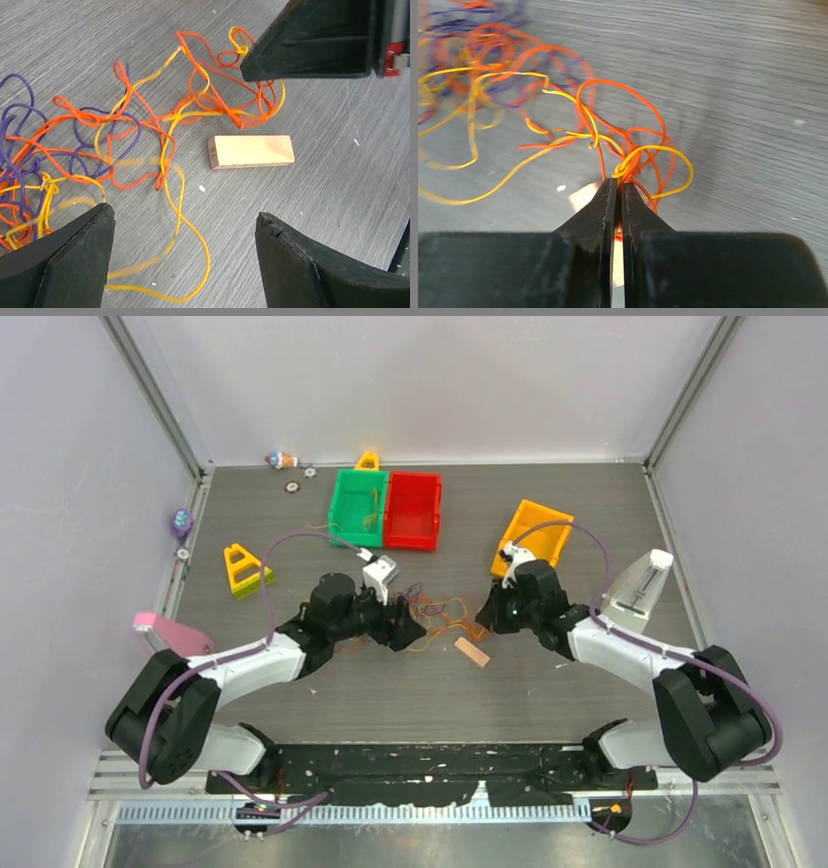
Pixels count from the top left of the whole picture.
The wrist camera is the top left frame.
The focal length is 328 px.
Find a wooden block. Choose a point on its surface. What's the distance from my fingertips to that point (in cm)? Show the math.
Where the fingertips would meet: pixel (183, 217), depth ≈ 14.9 cm
Wooden block: pixel (250, 151), depth ≈ 26.8 cm
Forward = object depth − fingertip depth = 26.8 − 14.9 = 11.9 cm
Right of the fingertips ≈ 5.2 cm
Down from the fingertips ≈ -3.9 cm
Distance = √(forward² + right² + down²) = √(11.9² + 5.2² + (-3.9)²) = 13.6 cm
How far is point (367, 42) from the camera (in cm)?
18.8
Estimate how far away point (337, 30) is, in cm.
19.5
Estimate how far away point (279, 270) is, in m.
0.110
